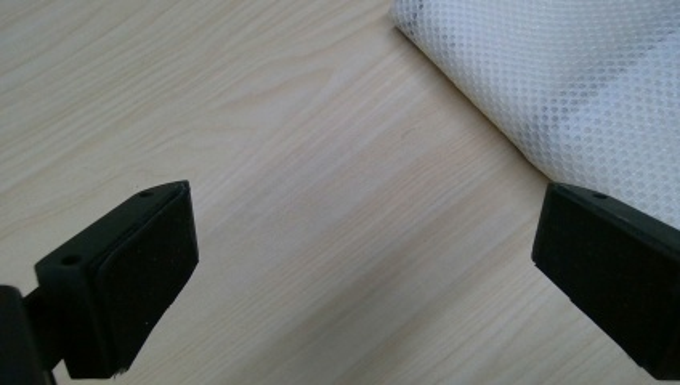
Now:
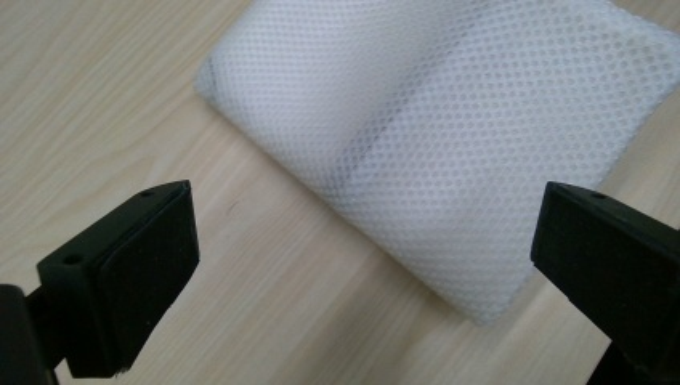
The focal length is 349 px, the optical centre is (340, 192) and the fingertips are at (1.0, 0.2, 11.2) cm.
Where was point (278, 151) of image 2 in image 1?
[472, 90]
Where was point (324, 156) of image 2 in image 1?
[527, 103]
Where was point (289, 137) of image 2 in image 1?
[489, 79]
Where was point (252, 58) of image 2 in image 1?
out of view
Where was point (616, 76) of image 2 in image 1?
out of view
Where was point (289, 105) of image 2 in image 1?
[495, 46]
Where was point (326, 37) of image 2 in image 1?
out of view
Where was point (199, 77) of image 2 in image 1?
[398, 1]
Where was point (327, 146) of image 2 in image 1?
[533, 94]
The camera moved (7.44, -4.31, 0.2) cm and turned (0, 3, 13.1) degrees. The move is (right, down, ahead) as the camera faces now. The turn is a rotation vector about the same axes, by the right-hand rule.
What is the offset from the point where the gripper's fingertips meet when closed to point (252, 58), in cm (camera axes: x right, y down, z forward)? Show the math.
Same point in image 1: out of view, so can't triangulate
Depth by eye ≈ 19.7 cm
Right of the camera = (x − centre x) × depth / focal length = (252 − 340) × 19.7 / 349 = -5.0 cm
Down from the camera = (y − centre y) × depth / focal length = (58 − 192) × 19.7 / 349 = -7.6 cm
From the fingertips = (right, down, depth) − fingertips = (-5.0, -7.6, 19.7) − (1.0, 0.2, 11.2) = (-6.0, -7.8, 8.5) cm
Would closing now pinch that exact spot? no
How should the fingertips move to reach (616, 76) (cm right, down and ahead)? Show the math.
Same point in image 1: out of view, so can't triangulate
Depth by eye ≈ 17.1 cm
Right of the camera ≈ 13.7 cm
Down from the camera ≈ -5.8 cm
From the fingertips = (right, down, depth) − fingertips = (13.7, -5.8, 17.1) − (1.0, 0.2, 11.2) = (12.7, -6.0, 5.9) cm
Would closing now pinch that exact spot? no
